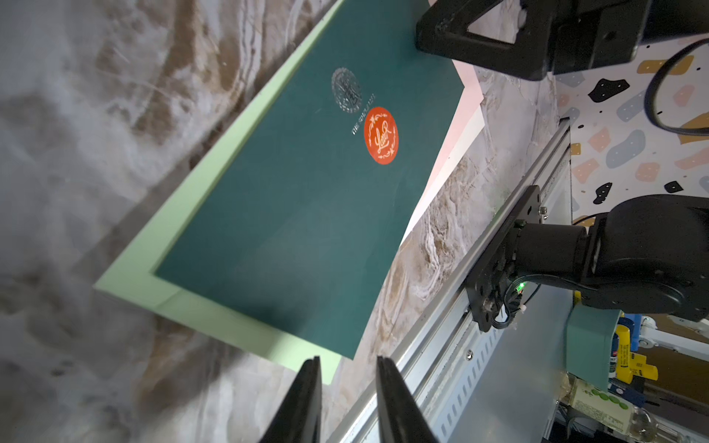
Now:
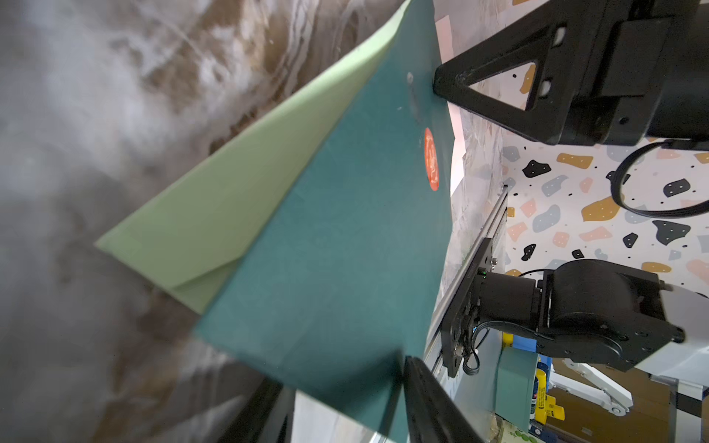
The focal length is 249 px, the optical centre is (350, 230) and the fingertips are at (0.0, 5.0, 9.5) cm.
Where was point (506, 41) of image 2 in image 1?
out of view
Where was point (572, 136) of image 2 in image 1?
[571, 62]
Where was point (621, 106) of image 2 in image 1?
[604, 20]
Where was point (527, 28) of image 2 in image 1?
out of view
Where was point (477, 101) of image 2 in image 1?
[459, 48]
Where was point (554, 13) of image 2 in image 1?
out of view
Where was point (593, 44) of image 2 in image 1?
out of view
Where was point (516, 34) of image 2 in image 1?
out of view
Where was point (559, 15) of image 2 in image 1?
out of view
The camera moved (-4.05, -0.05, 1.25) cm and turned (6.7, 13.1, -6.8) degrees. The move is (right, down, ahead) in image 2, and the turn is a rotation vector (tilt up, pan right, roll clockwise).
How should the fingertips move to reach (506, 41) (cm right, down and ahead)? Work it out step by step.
Same point in image 1: out of view, so can't triangulate
Estimated depth ≈ 13.7 cm
Right of the camera ≈ 8.6 cm
Down from the camera ≈ -9.8 cm
Offset = (right, down, depth) - fingertips = (8.6, -9.8, 13.7) - (0.0, 5.0, 9.5) = (8.6, -14.8, 4.2) cm
Would closing now pinch that exact spot? no
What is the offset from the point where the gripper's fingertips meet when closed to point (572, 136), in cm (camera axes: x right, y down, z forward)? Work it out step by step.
Same point in image 1: (571, 62)
Lens distortion: small
Corrected for the turn = (571, 62) rotated by (-6.7, -13.1, 6.8) degrees = (489, 141)
Shift in x = 489 - 572 = -83 px
Pixels from centre = 489 - 350 = 139 px
Depth = (focal length * move right - pixels from centre * move ahead) / shift = (249 * (-4.05) - 139 * 1.25) / (-83) = (-1008.45 - 173.75) / (-83) = -1182.2 / (-83) = 14.2 cm
Right of the camera ≈ 12.7 cm
Down from the camera ≈ -5.0 cm
Offset = (right, down, depth) - fingertips = (12.7, -5.0, 14.2) - (0.0, 5.0, 9.5) = (12.7, -10.0, 4.7) cm
Would closing now pinch that exact spot? no
